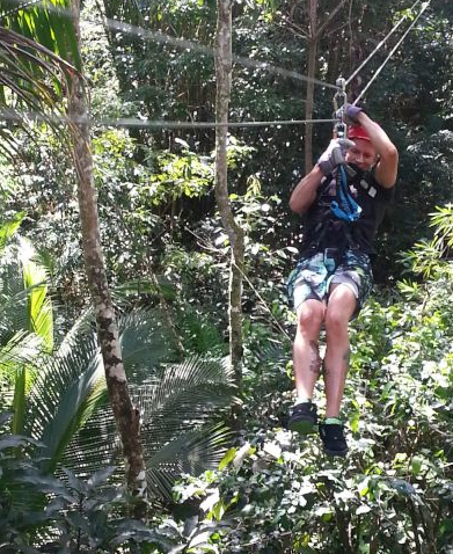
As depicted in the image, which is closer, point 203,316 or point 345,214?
point 345,214

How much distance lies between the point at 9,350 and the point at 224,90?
198 cm

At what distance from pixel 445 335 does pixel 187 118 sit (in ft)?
21.0

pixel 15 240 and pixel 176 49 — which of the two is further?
pixel 176 49

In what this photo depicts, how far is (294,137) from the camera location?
1040 cm

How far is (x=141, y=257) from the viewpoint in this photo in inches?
285

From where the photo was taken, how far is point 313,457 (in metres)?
3.48

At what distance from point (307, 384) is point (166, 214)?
6341 mm

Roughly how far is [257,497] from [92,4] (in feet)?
26.1

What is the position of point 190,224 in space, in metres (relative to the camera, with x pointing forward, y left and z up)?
(9.79, 0.40, 0.60)

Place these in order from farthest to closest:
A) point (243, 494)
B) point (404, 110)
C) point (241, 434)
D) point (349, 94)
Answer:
point (404, 110)
point (349, 94)
point (241, 434)
point (243, 494)

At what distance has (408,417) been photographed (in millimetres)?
3682

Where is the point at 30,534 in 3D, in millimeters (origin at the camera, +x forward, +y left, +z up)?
(3152, 707, -934)

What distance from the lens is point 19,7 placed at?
3.14 meters

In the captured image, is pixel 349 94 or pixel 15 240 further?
pixel 349 94

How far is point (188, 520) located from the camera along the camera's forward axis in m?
2.57

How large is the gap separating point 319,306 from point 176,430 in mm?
1807

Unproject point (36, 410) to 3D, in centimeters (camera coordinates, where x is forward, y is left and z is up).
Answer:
(470, 102, -72)

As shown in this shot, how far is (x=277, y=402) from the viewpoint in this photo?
15.9 ft

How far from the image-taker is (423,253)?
6219 millimetres

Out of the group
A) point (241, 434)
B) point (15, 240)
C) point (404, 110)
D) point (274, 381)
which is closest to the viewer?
point (241, 434)

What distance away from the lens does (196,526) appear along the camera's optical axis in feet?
8.27

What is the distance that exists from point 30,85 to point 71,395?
6.73 feet
